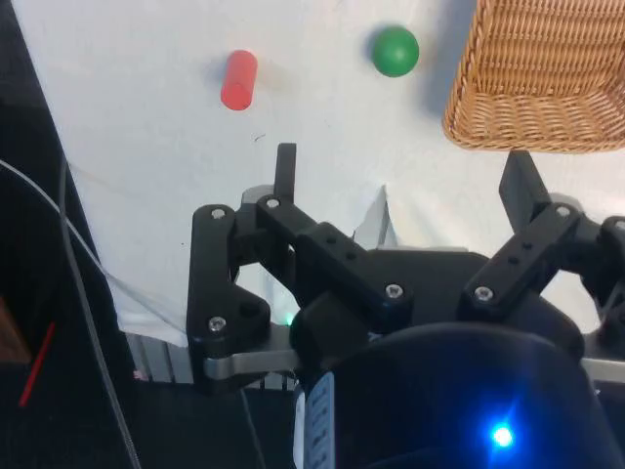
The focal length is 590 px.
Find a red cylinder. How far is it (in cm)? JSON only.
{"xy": [238, 80], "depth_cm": 54.2}
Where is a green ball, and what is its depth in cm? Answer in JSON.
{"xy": [395, 51], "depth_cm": 53.0}
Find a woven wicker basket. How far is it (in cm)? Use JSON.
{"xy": [538, 73], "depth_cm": 56.7}
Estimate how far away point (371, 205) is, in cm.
72.7
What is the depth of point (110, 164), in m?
0.70
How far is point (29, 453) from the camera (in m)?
1.03
